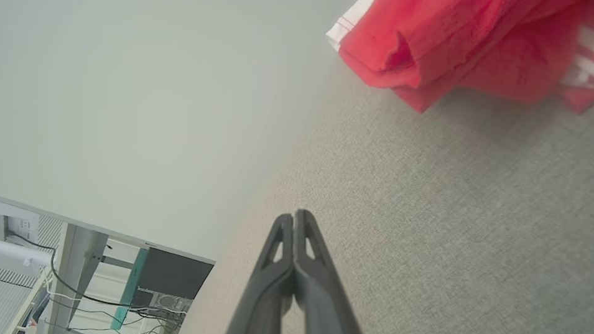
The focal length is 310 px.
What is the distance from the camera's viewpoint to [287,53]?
28.28 inches

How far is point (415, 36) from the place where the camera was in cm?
11.4

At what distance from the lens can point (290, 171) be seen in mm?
430

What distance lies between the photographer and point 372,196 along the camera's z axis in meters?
0.237

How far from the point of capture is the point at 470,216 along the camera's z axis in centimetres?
16.4

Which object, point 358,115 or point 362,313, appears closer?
point 362,313

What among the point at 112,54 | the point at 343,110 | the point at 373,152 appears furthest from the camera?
the point at 112,54

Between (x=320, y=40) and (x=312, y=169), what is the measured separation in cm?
45.1

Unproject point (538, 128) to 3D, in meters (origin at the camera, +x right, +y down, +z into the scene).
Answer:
(0.118, -0.019, 0.151)

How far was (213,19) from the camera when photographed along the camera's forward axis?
675mm

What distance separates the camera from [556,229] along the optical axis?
0.129 metres

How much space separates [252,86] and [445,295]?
0.673 meters

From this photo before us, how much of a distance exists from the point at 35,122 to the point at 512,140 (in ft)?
3.191

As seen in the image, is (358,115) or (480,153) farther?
(358,115)

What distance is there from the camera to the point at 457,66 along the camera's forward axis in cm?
12.7

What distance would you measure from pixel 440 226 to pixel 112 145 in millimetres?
851

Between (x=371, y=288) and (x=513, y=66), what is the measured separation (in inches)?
5.89

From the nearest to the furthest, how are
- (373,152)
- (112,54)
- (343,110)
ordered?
(373,152), (343,110), (112,54)

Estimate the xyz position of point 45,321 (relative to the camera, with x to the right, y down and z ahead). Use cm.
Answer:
(-97.7, 59.7, 108.4)

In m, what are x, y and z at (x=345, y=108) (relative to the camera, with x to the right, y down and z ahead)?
(0.053, -0.064, 0.346)

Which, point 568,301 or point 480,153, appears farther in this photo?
point 480,153

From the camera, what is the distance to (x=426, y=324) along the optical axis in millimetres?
163

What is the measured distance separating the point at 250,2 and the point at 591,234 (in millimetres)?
693
